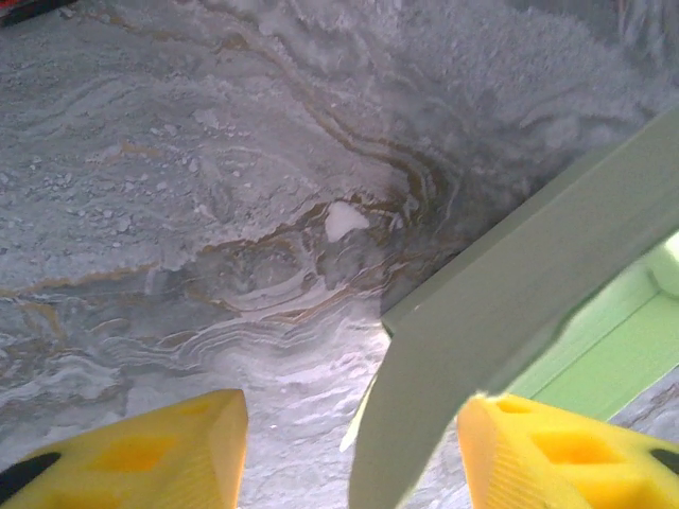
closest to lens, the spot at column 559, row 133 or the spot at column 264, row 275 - The spot at column 264, row 275.
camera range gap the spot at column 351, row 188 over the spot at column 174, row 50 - 3.0 centimetres.
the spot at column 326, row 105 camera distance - 19.1 centimetres.
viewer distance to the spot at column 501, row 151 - 22.0 centimetres.
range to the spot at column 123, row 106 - 16.9 centimetres.
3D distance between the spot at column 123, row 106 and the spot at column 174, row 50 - 3.1 centimetres.
